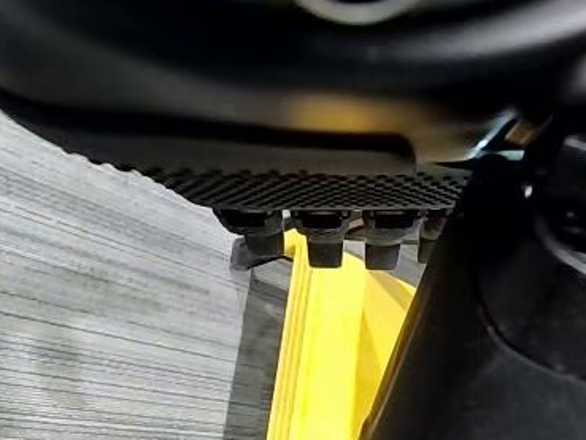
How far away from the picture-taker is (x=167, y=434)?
0.622 meters

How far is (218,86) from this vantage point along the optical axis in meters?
0.055

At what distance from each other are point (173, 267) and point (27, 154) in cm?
20.5

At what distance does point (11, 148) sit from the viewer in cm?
61.4

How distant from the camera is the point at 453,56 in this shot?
49mm

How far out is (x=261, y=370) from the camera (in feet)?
2.349

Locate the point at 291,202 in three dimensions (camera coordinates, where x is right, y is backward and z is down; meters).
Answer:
(0.000, -0.097, -0.003)

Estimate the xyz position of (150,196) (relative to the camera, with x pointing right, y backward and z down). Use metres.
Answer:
(-0.187, -0.689, -0.028)

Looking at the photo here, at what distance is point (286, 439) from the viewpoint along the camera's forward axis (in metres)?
0.506

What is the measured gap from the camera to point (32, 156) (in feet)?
2.042

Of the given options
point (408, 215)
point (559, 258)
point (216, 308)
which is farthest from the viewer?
point (216, 308)

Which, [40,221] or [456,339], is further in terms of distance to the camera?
[40,221]

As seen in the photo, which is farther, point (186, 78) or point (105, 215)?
point (105, 215)

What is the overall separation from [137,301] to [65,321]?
0.083m

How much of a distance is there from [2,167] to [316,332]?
39.7 centimetres

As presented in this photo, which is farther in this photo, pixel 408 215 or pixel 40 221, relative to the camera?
pixel 40 221

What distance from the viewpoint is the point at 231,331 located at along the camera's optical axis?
2.322ft

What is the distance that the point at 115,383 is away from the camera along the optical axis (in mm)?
605

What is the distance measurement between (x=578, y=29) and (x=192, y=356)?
67.5 cm

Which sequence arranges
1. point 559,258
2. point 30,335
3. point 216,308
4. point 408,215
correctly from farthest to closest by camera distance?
1. point 216,308
2. point 30,335
3. point 408,215
4. point 559,258

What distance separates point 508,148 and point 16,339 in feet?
2.032

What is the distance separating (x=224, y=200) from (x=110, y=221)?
0.594 m

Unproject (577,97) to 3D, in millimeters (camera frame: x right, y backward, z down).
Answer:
(31, -51, -13)
